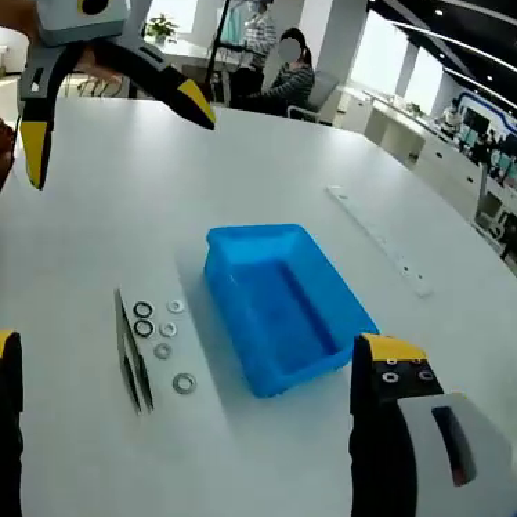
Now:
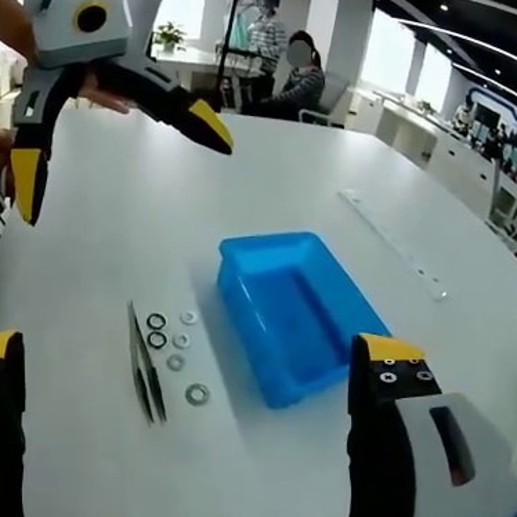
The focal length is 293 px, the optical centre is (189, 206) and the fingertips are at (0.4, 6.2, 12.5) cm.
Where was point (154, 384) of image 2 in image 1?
[142, 373]
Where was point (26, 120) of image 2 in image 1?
[32, 95]
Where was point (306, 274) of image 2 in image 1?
[292, 266]
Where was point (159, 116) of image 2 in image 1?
[150, 92]
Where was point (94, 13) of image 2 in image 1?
out of view
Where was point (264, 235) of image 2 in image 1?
[251, 226]
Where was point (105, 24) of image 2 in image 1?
[107, 7]
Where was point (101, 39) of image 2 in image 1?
[102, 21]
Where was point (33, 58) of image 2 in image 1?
[37, 38]
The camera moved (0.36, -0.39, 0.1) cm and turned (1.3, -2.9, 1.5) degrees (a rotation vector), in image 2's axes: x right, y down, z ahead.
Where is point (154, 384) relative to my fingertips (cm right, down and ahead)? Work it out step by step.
Same point in image 1: (142, 373)
Lens distortion: too large to triangulate
Depth by eye ≈ 20.1 cm
Right of the camera ≈ -2.8 cm
Down from the camera ≈ 14.2 cm
From the fingertips = (right, down, depth) - fingertips = (-2.8, 14.2, 20.1) - (0.4, 6.2, 12.5) = (-3.2, 8.0, 7.6) cm
Would the fingertips close on that exact spot? no
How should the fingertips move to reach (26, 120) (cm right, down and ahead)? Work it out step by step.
Same point in image 1: (32, 95)
Lens distortion: too large to triangulate
Depth by eye ≈ 17.0 cm
Right of the camera ≈ -11.0 cm
Down from the camera ≈ -5.8 cm
From the fingertips = (right, down, depth) - fingertips = (-11.0, -5.8, 17.0) - (0.4, 6.2, 12.5) = (-11.4, -12.0, 4.5) cm
Would the fingertips close on that exact spot? no
